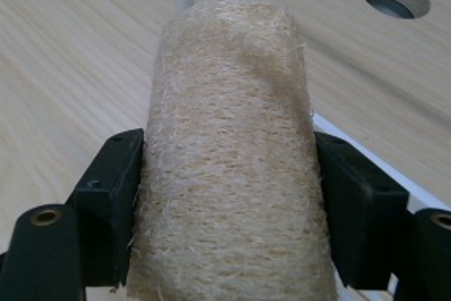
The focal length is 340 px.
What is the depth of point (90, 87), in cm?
19.5
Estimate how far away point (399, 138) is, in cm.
18.6
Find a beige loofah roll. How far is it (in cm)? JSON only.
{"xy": [230, 254], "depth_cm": 7.0}
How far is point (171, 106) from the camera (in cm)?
9.1
